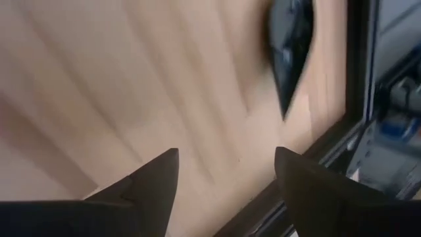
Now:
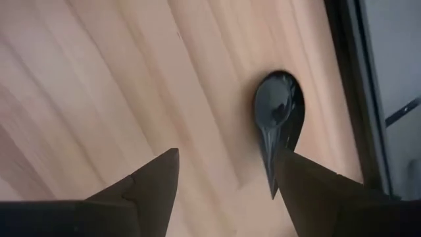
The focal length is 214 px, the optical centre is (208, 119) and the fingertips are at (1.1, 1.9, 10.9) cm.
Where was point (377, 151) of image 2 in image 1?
[366, 87]
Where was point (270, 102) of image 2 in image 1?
[287, 18]
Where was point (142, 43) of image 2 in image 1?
out of view
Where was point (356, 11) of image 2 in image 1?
out of view
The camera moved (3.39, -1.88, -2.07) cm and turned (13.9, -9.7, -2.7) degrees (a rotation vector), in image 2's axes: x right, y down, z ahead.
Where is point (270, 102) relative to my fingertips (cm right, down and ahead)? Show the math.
Same point in image 1: (287, 18)
Lens distortion: small
Without the rotation = (287, 18) rotated by (-13.9, 9.7, 2.7) degrees = (327, 75)
Disparity in x = 327 − 270 = 57 px
Pixels from centre = 327 − 208 = 119 px
Depth = (focal length × move right − pixels from centre × move ahead) / disparity = (214 × 3.39 − 119 × (-2.07)) / 57 = (725.46 − (-246.33)) / 57 = 971.79 / 57 = 17.0 cm
Right of the camera = (x − centre x) × depth / focal length = (270 − 208) × 17.0 / 214 = 4.9 cm
Down from the camera = (y − centre y) × depth / focal length = (102 − 119) × 17.0 / 214 = -1.4 cm
From the fingertips = (right, down, depth) − fingertips = (4.9, -1.4, 17.0) − (1.1, 1.9, 10.9) = (3.8, -3.3, 6.1) cm
Between the fingers? no
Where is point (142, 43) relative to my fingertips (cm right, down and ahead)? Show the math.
Same point in image 1: out of view, so can't triangulate
Depth ≈ 13.4 cm
Right of the camera = (x − centre x) × depth / focal length = (142 − 208) × 13.4 / 214 = -4.1 cm
Down from the camera = (y − centre y) × depth / focal length = (43 − 119) × 13.4 / 214 = -4.8 cm
From the fingertips = (right, down, depth) − fingertips = (-4.1, -4.8, 13.4) − (1.1, 1.9, 10.9) = (-5.2, -6.7, 2.5) cm
Between the fingers? no
